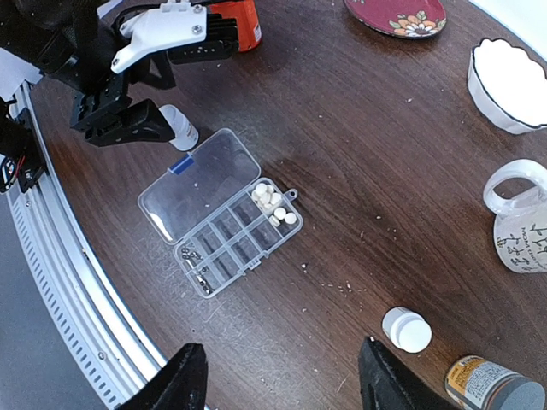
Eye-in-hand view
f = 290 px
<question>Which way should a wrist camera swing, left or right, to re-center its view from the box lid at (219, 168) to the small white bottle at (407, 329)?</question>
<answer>right</answer>
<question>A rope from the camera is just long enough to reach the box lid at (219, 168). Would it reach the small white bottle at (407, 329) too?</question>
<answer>yes</answer>
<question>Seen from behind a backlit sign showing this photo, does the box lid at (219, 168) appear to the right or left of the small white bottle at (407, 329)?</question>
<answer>right</answer>
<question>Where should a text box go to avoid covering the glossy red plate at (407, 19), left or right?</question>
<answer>left</answer>
